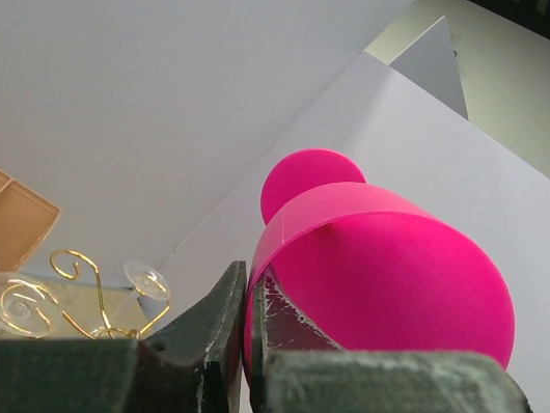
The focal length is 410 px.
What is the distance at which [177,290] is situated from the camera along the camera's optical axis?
1.119 meters

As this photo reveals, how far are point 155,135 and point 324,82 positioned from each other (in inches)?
18.79

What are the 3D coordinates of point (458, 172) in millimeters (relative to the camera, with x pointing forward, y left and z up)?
(894, -408, 75)

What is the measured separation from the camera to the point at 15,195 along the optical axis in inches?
23.29

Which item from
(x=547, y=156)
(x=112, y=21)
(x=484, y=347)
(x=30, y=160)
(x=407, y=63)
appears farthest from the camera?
(x=547, y=156)

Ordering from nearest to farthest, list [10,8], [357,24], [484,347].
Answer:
[484,347]
[10,8]
[357,24]

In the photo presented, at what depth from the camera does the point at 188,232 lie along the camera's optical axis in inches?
45.16

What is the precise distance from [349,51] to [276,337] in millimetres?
1079

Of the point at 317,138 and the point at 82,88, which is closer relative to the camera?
the point at 82,88

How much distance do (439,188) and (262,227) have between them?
1.452 ft

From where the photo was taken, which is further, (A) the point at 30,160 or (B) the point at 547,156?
(B) the point at 547,156

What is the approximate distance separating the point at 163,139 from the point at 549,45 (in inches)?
85.86

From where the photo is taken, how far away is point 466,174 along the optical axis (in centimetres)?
88.6

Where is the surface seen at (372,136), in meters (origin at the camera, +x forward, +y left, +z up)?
(0.999, -0.241, 0.174)

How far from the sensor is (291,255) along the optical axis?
0.193 metres

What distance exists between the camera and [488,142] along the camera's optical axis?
2.884 feet

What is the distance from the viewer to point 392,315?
17.7 cm

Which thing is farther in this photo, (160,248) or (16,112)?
(160,248)

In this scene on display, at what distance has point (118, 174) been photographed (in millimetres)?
872

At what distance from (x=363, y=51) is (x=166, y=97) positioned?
560 millimetres

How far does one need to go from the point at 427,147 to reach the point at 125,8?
0.689 meters

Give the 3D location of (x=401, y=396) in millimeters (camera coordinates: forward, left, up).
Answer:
(32, -10, -15)

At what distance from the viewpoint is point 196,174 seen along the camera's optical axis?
3.327ft
